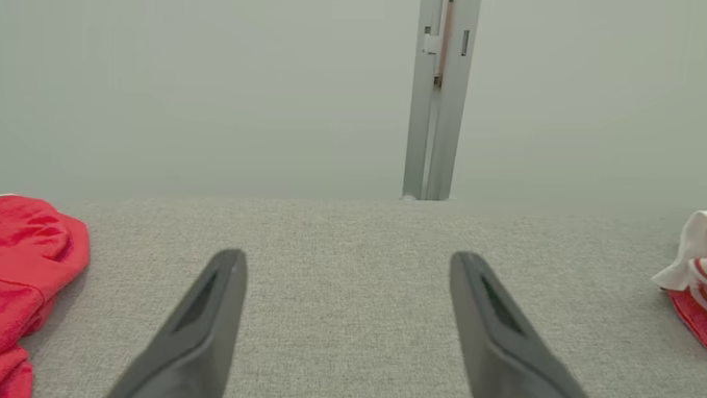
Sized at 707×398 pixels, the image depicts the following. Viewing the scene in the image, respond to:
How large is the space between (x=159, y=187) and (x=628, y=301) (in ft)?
2.228

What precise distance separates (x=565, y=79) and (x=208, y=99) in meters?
0.537

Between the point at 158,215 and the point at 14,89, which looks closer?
the point at 158,215

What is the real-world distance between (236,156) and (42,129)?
0.297 m

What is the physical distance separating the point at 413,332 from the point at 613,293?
0.156 metres

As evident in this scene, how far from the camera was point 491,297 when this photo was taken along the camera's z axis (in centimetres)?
9.3

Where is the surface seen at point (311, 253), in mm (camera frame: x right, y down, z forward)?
(-32, 42, 391)

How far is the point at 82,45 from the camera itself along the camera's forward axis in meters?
0.725

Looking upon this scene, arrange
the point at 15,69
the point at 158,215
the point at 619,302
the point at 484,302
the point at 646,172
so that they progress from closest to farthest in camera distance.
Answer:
1. the point at 484,302
2. the point at 619,302
3. the point at 158,215
4. the point at 15,69
5. the point at 646,172

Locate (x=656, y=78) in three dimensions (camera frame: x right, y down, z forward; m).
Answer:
(0.462, -0.183, 0.808)

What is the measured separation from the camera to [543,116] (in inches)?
32.09

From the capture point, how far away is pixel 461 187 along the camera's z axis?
33.50 inches

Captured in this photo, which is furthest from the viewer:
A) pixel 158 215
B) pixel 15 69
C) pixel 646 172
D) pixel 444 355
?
pixel 646 172

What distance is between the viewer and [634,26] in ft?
2.540

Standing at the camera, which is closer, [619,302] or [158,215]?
[619,302]

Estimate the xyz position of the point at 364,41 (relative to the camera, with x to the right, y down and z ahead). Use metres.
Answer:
(0.016, -0.227, 0.760)

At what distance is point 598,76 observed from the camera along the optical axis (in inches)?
31.40

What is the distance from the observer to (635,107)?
824 mm

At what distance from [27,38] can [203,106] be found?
0.259 metres

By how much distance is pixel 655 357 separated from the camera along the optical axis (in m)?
0.301

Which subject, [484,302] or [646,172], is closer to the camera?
[484,302]

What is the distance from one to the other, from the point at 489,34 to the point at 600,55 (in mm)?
174

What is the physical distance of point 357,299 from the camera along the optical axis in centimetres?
33.7
